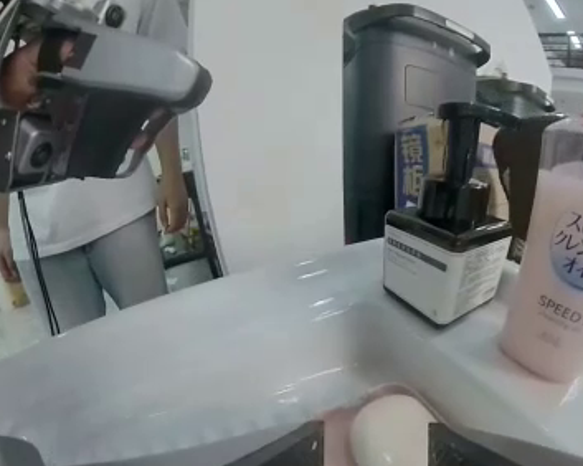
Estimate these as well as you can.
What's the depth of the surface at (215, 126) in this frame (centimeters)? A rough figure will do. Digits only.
38
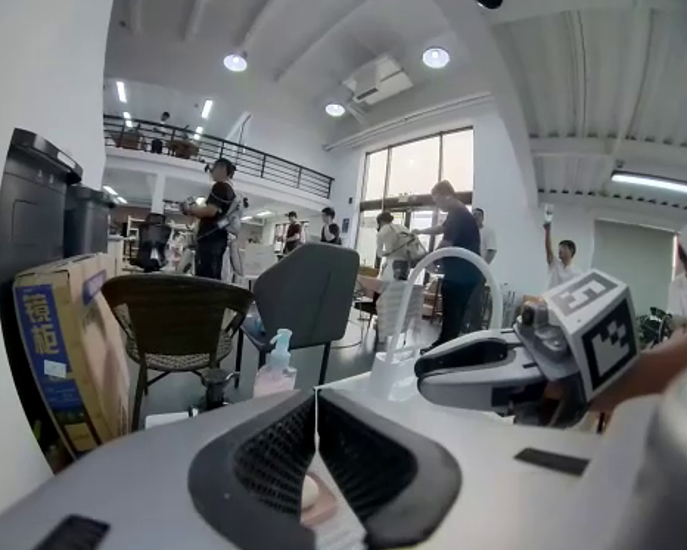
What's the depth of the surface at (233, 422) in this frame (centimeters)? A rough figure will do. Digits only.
6
